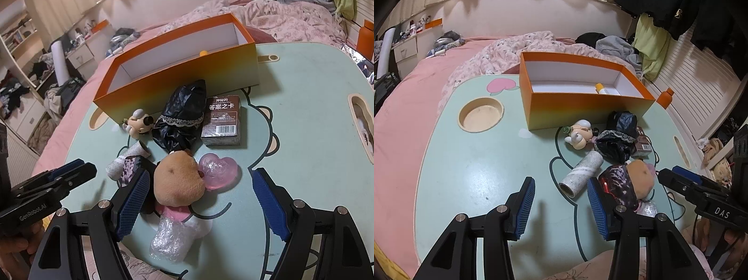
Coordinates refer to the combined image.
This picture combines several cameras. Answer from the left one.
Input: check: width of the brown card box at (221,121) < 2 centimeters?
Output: No
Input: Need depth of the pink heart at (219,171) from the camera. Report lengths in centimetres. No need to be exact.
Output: 15 centimeters
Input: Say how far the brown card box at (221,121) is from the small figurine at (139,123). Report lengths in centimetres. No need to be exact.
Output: 11 centimeters
